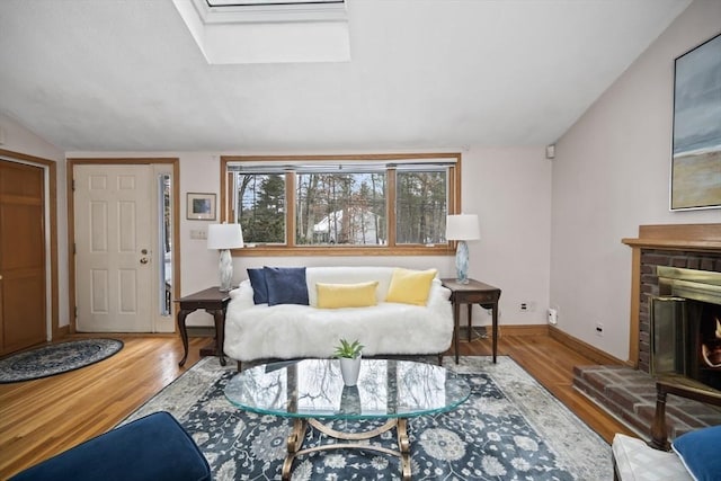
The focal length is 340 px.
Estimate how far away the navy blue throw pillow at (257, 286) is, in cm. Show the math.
Edge pixels: (255, 268), (263, 304)
Physical size ≈ 36.6 cm
Size in the image = √((263 - 255)² + (304 - 268)²) = 37 px
Depth = focal length × physical size / size in the image = 340 × 36.6 / 37 = 336.3 cm
